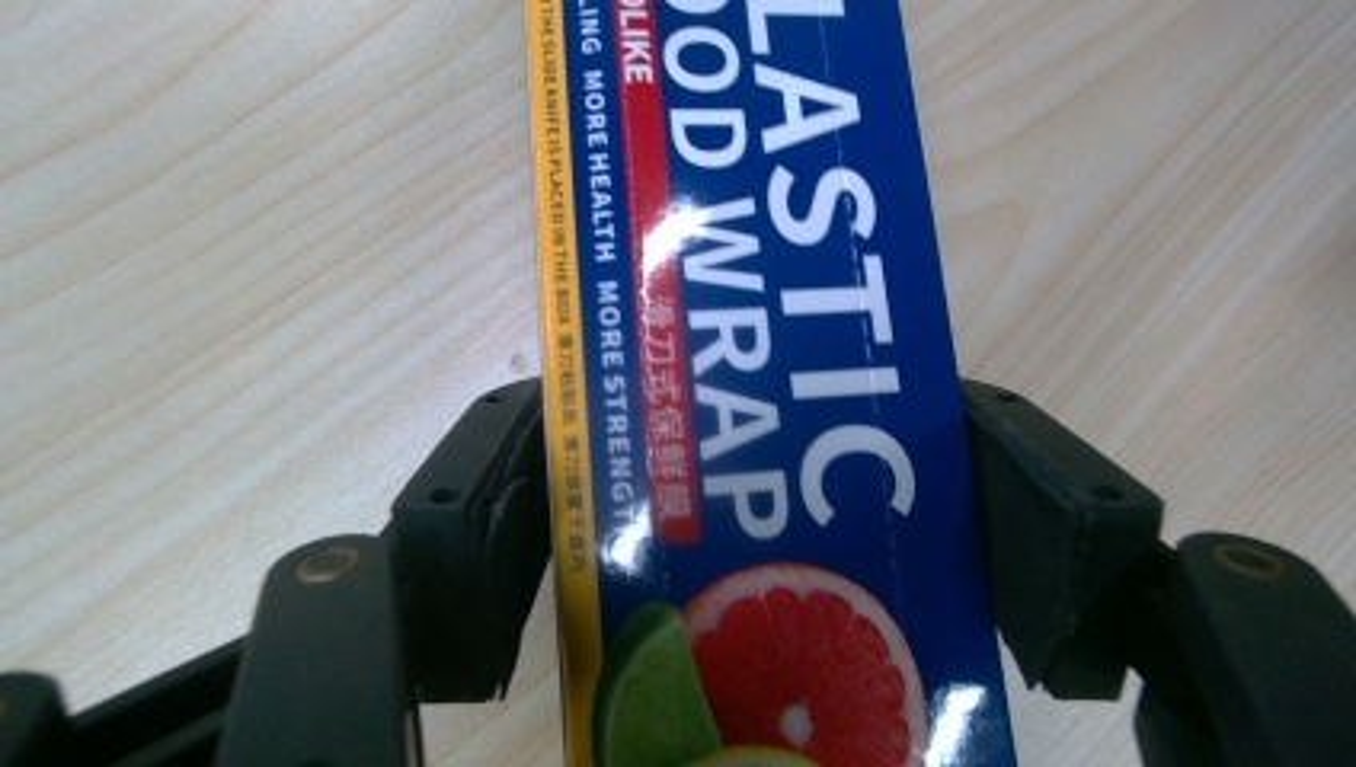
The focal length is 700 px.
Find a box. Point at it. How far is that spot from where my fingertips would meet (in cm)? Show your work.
Where the fingertips would meet: at (737, 429), depth: about 11.4 cm
Box: at (778, 624), depth: about 7.8 cm
Ahead = object depth - fingertip depth = 7.8 - 11.4 = -3.6 cm
Right of the fingertips: about 0.2 cm
Down from the fingertips: about 2.0 cm
Straight-line distance = sqrt(ahead^2 + right^2 + down^2) = sqrt((-3.6)^2 + 0.2^2 + 2.0^2) = 4.1 cm
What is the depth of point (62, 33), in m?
0.136
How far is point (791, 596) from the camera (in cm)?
7.9
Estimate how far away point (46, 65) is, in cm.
13.4
